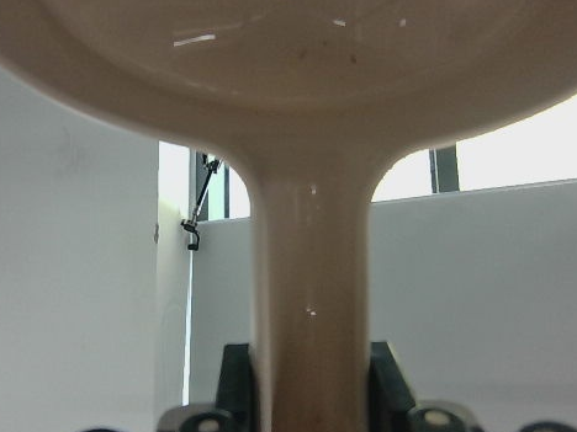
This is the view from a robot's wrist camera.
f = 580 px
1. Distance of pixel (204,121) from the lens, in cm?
The depth is 15.9 cm.
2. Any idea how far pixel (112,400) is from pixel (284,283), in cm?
Best guess: 158.2 cm.
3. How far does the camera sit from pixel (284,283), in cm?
14.2 cm.
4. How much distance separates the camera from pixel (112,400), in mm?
1565 mm from the camera.
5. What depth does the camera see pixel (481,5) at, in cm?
It's about 19.8 cm away.
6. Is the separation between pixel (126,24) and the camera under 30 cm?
Yes
